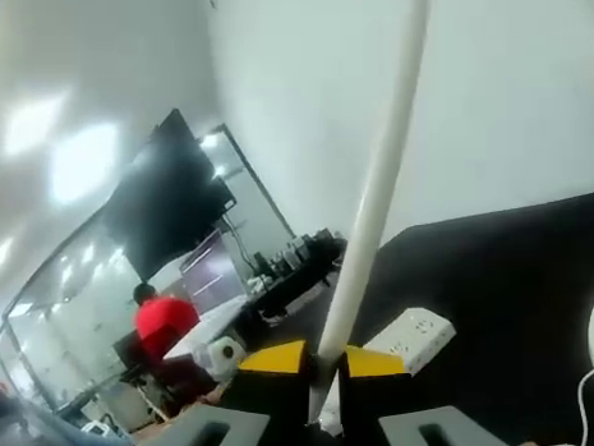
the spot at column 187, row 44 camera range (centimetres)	148.0
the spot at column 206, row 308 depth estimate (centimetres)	90.2
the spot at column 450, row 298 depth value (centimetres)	35.3
